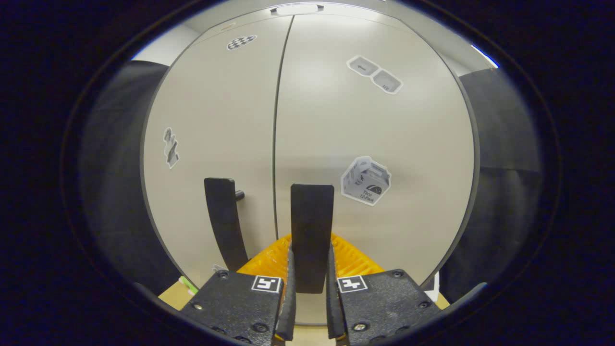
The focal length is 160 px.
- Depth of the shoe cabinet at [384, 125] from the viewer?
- 12.6 cm.
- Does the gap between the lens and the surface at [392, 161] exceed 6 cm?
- Yes.
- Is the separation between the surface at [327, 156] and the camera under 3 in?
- No.
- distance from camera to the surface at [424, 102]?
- 11.7 cm.
